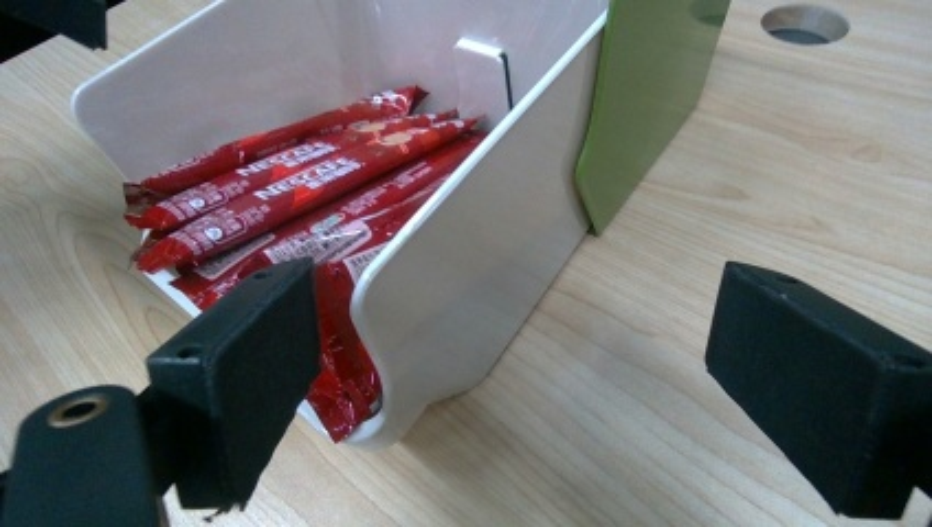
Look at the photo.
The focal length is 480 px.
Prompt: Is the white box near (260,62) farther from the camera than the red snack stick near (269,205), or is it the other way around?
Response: white box

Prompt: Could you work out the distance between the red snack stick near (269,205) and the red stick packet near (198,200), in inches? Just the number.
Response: 1.0

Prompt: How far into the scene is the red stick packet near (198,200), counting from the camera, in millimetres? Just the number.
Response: 163

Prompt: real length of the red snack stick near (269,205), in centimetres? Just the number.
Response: 12.6

